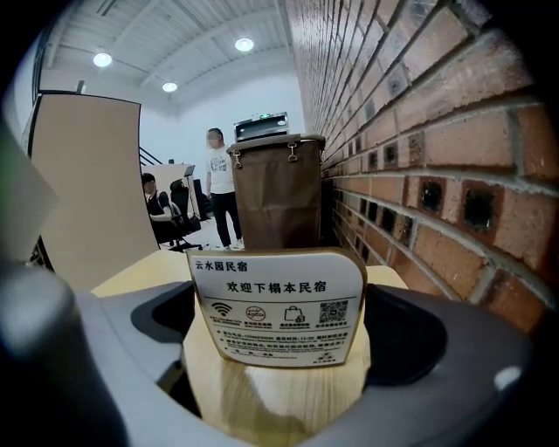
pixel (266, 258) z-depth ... 7 cm
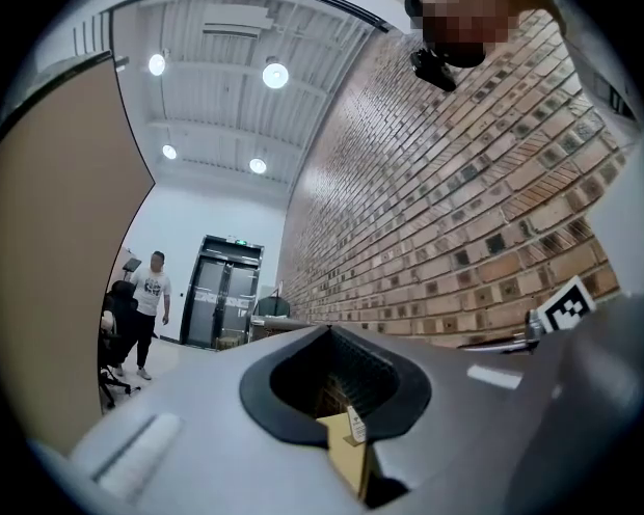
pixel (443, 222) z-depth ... 43 cm
